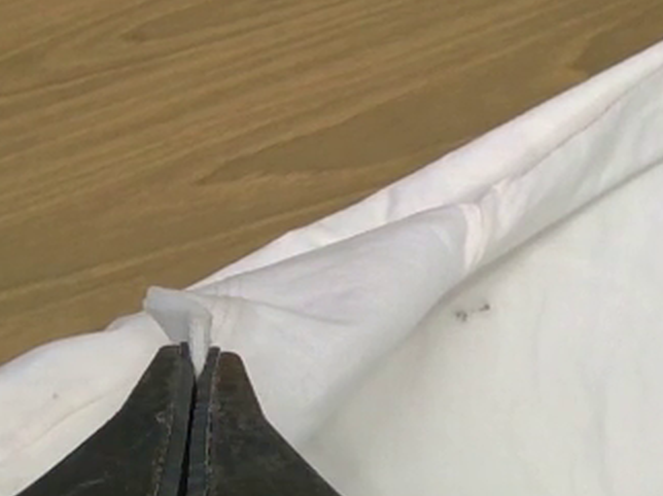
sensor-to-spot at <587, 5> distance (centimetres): 42.3
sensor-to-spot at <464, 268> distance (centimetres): 31.7
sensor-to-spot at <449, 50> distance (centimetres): 40.3
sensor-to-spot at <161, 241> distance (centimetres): 34.3
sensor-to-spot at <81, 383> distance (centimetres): 27.4
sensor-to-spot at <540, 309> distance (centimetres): 34.1
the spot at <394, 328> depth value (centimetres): 29.1
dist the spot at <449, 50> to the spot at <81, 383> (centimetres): 24.1
